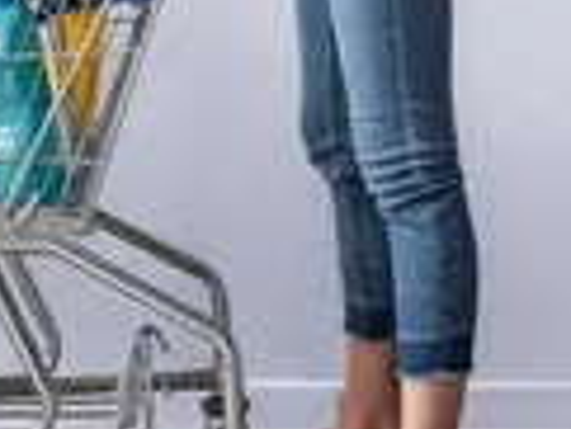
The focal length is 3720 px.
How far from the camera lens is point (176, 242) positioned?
15.0 feet

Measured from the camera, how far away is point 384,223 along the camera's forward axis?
3.91 metres

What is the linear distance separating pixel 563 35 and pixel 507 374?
43 centimetres

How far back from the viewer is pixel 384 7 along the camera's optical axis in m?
3.54

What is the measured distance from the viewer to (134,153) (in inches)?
179

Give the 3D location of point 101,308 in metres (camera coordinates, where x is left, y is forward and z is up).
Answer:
(0.23, 4.61, -0.12)

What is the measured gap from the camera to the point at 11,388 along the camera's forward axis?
4.04 meters

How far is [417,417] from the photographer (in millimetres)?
3704

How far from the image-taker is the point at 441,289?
3639 millimetres

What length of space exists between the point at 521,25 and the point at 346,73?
3.07 feet

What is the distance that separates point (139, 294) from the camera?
383cm

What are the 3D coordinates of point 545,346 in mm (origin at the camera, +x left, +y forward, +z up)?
(-321, 4594, -164)

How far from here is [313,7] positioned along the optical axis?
12.6 ft

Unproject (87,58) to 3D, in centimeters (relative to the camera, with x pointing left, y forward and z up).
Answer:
(19, 364, 15)

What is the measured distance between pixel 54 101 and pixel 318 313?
103cm

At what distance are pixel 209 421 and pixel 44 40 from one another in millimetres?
565
